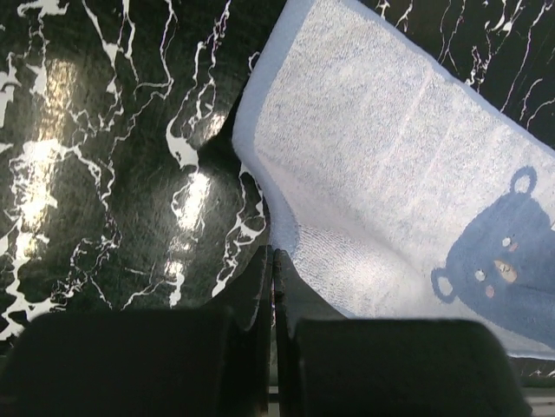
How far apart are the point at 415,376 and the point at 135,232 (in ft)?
0.77

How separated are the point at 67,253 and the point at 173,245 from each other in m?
0.07

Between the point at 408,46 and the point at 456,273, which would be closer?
the point at 408,46

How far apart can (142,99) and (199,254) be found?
0.12m

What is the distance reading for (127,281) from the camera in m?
0.25

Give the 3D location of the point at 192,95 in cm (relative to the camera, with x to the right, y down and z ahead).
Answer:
(-5.6, -7.5, 21.8)

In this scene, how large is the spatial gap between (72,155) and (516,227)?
0.44 m

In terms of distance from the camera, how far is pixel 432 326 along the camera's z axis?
1.28 inches

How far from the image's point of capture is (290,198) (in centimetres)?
26.5

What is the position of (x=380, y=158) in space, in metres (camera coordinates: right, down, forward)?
(0.085, -0.045, 0.284)

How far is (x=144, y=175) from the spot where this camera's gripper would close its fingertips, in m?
0.12

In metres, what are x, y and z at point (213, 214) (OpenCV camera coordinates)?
(-0.048, 0.002, 0.251)

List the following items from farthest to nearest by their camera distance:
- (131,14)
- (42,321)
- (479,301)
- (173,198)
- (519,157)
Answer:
(479,301), (519,157), (173,198), (131,14), (42,321)

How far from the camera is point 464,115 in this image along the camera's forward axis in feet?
0.98

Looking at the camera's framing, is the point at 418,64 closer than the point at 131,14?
No

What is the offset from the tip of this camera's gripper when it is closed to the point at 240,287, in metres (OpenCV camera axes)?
(-0.009, 0.002, -0.055)

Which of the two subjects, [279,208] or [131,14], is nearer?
[131,14]

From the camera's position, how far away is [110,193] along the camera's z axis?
221 mm

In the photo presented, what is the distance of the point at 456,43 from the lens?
0.892 ft

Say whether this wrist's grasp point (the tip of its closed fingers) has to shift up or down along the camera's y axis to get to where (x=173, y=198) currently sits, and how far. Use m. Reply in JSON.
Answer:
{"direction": "up", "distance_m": 0.029}

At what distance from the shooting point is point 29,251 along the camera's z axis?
216mm

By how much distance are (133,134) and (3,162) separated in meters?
0.07

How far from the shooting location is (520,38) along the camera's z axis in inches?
11.54

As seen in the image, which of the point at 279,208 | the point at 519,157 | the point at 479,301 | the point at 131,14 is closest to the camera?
the point at 131,14

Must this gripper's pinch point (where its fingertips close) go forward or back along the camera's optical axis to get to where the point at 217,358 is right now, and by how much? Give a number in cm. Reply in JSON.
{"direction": "back", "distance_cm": 11.6}

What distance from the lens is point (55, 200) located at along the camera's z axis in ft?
0.69

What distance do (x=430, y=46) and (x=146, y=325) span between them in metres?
0.30
